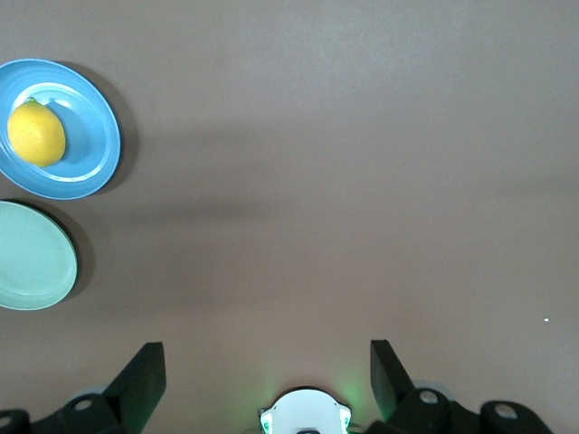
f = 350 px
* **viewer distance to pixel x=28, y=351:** 65.9 cm
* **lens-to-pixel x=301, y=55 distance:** 49.5 cm
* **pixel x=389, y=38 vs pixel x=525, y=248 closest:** pixel x=389, y=38
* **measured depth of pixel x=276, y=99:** 51.5 cm
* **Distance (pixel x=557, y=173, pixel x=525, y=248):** 13.6 cm
